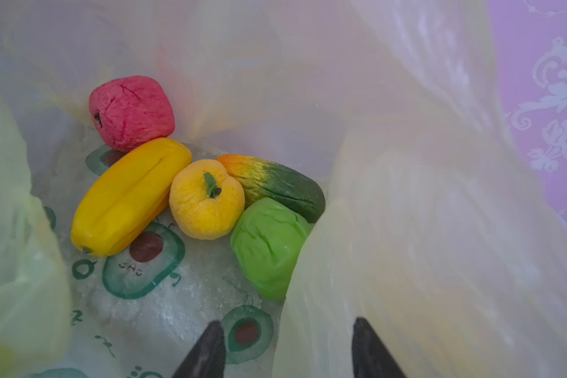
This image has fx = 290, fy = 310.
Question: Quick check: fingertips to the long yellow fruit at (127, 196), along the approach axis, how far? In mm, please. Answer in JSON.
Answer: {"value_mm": 137}

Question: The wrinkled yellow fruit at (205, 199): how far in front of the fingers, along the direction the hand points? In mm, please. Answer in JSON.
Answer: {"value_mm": 143}

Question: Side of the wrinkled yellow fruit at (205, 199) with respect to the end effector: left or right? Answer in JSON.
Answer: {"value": "left"}

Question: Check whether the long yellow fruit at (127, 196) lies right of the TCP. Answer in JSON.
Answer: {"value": false}

